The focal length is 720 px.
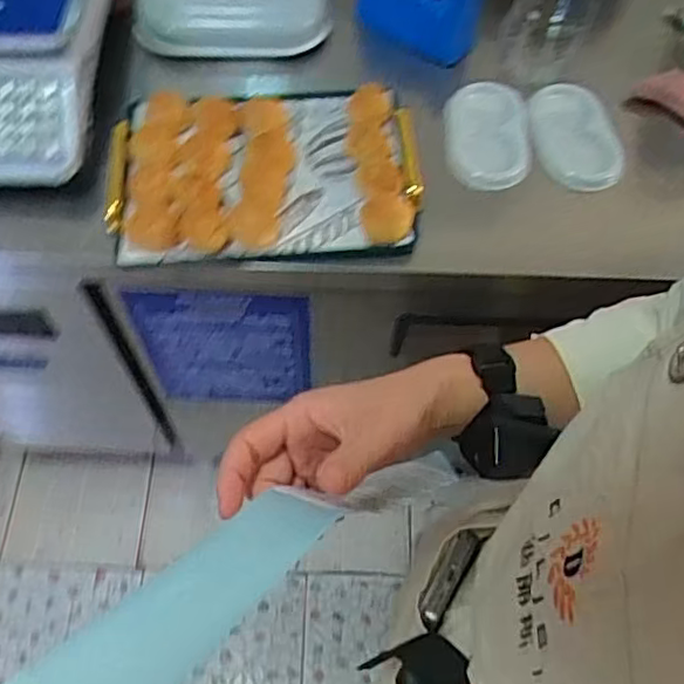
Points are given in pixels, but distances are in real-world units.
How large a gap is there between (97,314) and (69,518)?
25.85 inches

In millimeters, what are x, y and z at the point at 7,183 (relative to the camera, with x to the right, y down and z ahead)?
(-330, -156, 708)

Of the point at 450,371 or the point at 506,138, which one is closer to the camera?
the point at 450,371

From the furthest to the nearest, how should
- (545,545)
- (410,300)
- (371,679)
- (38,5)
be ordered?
(371,679)
(38,5)
(410,300)
(545,545)

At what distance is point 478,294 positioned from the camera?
747 millimetres

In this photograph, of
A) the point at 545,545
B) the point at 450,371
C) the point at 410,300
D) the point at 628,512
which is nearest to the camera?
the point at 628,512

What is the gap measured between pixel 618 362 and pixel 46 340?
0.671m

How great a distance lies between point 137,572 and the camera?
1.279m

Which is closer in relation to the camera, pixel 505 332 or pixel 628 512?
pixel 628 512

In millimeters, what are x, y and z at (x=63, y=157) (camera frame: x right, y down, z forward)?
(-269, -179, 695)

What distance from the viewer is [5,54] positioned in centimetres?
68.7

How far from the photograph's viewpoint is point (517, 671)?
344 mm

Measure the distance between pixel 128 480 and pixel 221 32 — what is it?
870 mm

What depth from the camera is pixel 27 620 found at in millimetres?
1271

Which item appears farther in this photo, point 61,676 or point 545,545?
point 545,545

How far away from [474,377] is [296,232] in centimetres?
33.2

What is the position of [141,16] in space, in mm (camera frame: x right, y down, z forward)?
(-222, -360, 794)

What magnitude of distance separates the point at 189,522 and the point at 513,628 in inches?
42.92

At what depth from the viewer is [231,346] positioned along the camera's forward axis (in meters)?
0.871

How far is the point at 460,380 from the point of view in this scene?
43.2 centimetres

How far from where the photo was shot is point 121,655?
0.283 metres

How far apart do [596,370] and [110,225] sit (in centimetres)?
47.5

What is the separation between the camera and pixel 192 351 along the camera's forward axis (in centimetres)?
88.6
